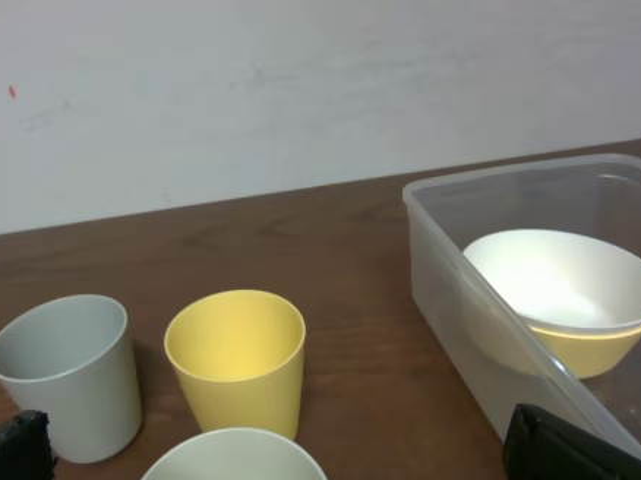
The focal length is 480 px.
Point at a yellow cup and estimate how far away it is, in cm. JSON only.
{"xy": [233, 338], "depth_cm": 30.0}
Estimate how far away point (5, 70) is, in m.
0.491
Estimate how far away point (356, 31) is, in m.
0.511
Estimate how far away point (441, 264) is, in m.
0.313
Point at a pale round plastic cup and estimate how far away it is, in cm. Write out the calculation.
Location: (57, 359)
Edges: (32, 309), (134, 435)
Size in the image = sqrt((134 - 32)^2 + (435 - 309)^2) = 162 px
Actual size ≈ 10.1 cm
Distance from the camera = focal length * actual size / size in the image = 480 * 10.1 / 162 = 29.9 cm
